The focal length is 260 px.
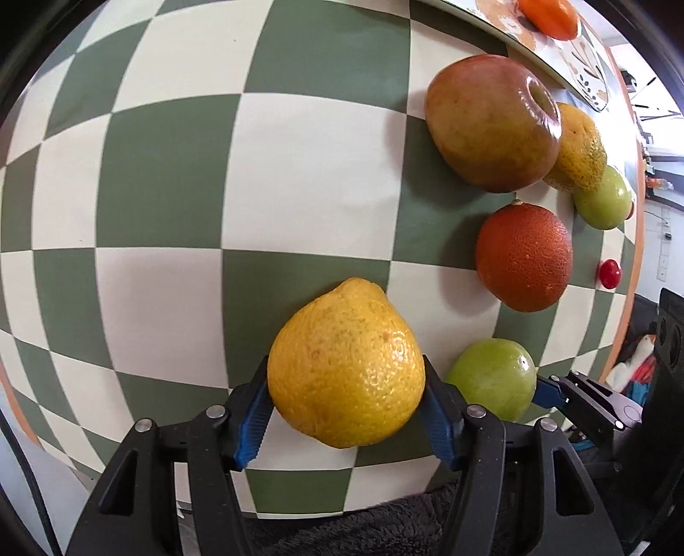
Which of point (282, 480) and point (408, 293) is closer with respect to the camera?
point (408, 293)

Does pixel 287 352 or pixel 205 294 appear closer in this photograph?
pixel 287 352

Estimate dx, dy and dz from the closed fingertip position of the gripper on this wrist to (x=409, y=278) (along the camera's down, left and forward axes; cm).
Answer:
(-4.1, -3.4, 0.2)

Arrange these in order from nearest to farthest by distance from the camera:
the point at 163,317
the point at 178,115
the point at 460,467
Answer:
the point at 460,467, the point at 178,115, the point at 163,317

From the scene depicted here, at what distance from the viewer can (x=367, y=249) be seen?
125mm

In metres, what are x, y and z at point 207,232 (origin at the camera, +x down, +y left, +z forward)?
(-0.027, 0.063, 0.108)

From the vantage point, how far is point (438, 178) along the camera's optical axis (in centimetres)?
12.1

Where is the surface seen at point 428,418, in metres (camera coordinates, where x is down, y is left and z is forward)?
(0.049, -0.033, 0.089)

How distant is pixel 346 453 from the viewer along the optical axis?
0.160 meters

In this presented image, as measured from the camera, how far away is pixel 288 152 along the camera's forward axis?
106 mm

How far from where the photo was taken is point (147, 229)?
100 millimetres

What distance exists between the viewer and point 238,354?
0.127 metres

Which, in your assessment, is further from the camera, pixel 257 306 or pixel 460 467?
pixel 257 306

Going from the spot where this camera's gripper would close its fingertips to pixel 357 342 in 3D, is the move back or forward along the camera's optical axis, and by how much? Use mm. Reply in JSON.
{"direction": "back", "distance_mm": 44}

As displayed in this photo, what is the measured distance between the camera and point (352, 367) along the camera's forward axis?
82 mm

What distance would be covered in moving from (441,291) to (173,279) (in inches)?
5.54

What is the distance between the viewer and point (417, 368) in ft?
0.291

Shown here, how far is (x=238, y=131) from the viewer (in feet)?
0.321

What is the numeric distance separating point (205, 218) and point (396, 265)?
0.313ft

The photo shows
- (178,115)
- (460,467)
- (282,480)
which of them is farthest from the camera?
(282,480)

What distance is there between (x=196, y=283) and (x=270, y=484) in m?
0.163

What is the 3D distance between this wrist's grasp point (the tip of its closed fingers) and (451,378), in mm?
73

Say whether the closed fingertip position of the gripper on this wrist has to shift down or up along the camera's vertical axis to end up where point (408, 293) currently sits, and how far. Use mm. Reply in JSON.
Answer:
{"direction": "up", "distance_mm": 33}

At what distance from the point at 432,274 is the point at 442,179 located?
0.051m

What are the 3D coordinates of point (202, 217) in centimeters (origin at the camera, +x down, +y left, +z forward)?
(-3.4, 6.5, 10.6)

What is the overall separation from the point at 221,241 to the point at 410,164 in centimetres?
9.8

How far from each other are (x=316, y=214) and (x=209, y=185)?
53 mm
